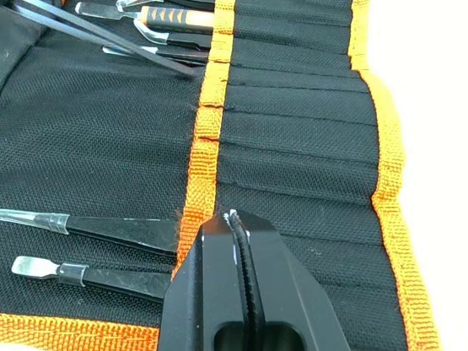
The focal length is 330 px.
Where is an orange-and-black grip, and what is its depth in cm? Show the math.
Pixel: (158, 18)
Endpoints: (140, 16), (213, 23)
Size in pixels = √((213 - 140)² + (23 - 16)²) = 73 px
True size ≈ 3.2 cm
Depth = focal length × true size / size in pixels = 330 × 3.2 / 73 = 14.5 cm
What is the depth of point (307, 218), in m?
0.110
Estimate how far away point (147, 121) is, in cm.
12.5
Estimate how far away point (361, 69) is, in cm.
14.5
